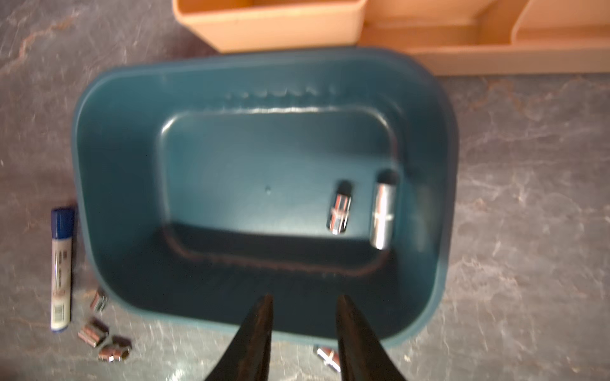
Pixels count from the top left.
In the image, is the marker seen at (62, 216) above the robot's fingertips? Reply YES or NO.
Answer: YES
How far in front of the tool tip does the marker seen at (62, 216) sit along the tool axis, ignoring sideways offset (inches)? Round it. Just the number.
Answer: 5
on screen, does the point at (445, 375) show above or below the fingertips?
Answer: below
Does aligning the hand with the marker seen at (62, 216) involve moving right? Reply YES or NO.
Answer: NO
